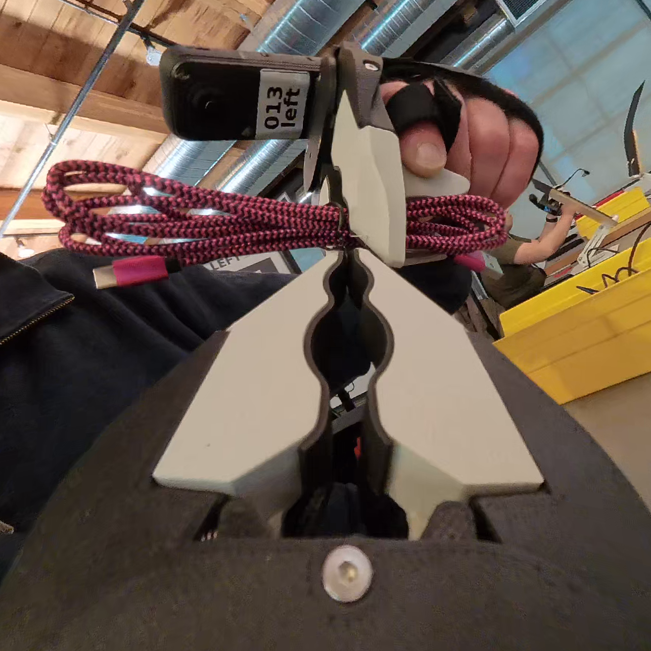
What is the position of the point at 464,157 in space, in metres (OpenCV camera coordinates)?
(0.067, -0.081, 0.186)

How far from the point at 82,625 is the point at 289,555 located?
23mm

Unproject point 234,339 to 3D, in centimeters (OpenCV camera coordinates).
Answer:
(-2.0, 0.3, 9.4)

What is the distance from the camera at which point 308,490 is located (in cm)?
7.8

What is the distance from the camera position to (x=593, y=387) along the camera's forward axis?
1.486 feet

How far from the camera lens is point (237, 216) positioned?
0.14 metres

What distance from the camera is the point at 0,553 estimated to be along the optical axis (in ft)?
0.79

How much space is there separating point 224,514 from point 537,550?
0.04 metres

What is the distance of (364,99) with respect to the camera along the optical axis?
152mm

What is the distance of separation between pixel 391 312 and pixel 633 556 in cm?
6.2

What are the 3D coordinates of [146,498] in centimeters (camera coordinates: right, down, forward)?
(-2.7, 2.6, 6.5)

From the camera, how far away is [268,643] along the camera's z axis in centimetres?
4.7

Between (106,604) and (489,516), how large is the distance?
0.165ft

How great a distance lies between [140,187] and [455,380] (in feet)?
0.37

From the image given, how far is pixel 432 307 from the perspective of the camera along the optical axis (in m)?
0.10

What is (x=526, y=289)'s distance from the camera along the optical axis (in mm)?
2101

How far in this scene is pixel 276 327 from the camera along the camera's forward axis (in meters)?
0.10
